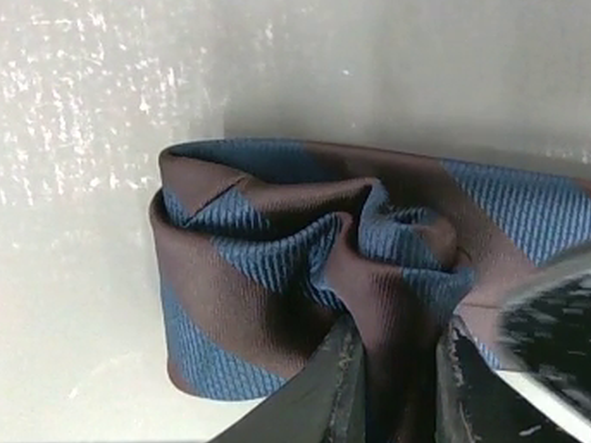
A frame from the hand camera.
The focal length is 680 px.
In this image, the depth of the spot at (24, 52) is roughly 16.2 cm.
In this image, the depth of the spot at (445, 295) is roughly 12.1 cm.
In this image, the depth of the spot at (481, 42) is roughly 14.7 cm.
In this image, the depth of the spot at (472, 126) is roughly 15.3 cm.
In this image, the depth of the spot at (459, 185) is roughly 14.9 cm.
